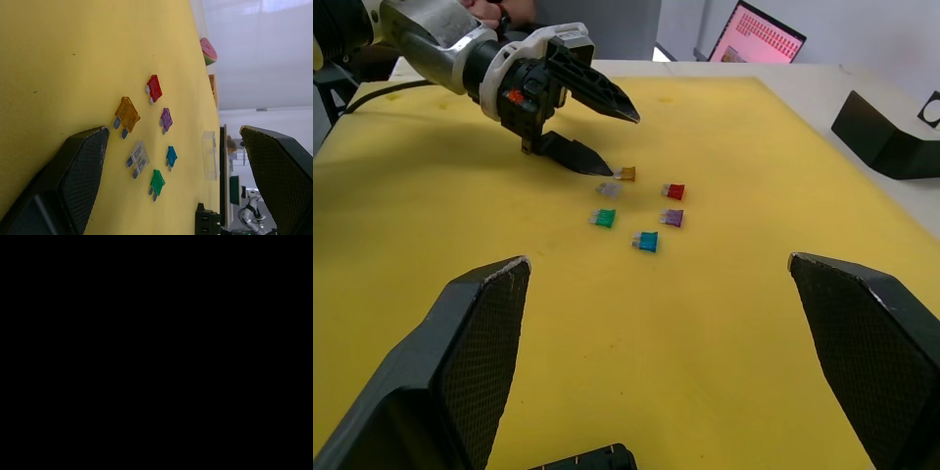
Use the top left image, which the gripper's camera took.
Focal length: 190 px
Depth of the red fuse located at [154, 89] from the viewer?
About 0.157 metres.
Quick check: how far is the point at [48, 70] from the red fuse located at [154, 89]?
About 0.093 metres.
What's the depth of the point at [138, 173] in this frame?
About 0.130 metres.
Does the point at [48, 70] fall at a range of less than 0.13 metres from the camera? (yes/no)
Yes.
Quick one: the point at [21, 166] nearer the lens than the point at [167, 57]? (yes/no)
Yes.
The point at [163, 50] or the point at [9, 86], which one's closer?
The point at [9, 86].
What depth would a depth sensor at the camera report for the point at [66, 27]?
About 0.082 metres.
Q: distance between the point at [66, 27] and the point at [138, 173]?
About 0.094 metres.
